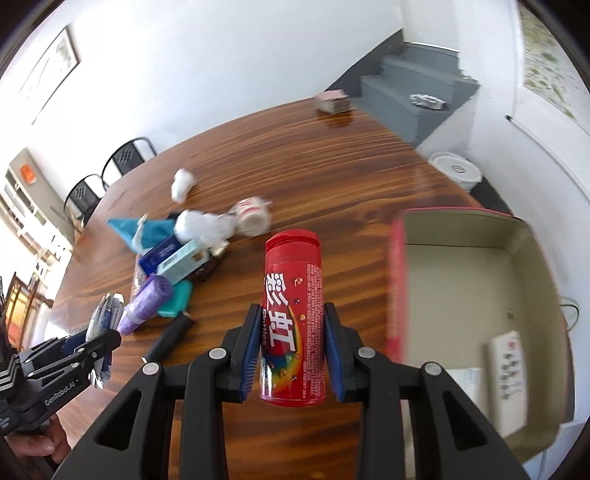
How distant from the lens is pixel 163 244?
266mm

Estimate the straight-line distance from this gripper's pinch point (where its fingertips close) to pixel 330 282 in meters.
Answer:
0.111

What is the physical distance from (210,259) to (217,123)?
1889 millimetres

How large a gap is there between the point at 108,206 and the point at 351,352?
32.54 inches

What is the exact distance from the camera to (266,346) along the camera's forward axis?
0.099 m

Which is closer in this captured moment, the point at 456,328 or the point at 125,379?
the point at 456,328

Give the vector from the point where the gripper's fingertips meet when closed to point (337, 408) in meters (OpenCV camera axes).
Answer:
(0.038, 0.095, 0.027)

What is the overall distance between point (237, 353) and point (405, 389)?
63 millimetres

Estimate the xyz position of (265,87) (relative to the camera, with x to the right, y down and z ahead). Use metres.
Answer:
(-0.204, -1.327, 1.473)

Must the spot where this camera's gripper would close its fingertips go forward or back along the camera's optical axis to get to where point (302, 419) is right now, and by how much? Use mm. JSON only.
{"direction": "forward", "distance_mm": 28}

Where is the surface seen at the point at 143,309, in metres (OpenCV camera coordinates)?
(-0.174, 0.067, 0.221)

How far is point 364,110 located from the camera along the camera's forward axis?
1.354m

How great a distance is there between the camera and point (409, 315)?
18.7cm

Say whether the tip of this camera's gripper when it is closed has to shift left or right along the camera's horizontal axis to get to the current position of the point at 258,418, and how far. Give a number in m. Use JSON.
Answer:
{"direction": "left", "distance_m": 0.031}

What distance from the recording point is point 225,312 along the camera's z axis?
240 mm

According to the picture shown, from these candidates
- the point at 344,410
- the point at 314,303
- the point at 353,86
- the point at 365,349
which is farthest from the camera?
the point at 353,86

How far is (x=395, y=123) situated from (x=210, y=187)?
129.8 cm

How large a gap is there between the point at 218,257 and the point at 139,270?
0.434ft

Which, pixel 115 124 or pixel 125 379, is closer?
pixel 125 379

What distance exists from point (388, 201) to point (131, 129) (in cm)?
232.9

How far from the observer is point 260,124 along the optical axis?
567 millimetres

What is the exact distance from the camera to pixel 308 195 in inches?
12.80

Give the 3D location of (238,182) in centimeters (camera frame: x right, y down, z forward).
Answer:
(-9.6, -12.9, 39.5)

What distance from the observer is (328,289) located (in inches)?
9.01

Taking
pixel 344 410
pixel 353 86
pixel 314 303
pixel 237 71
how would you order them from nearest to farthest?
pixel 314 303
pixel 344 410
pixel 237 71
pixel 353 86

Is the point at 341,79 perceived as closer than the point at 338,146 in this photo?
No

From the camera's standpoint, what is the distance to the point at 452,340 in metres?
0.159
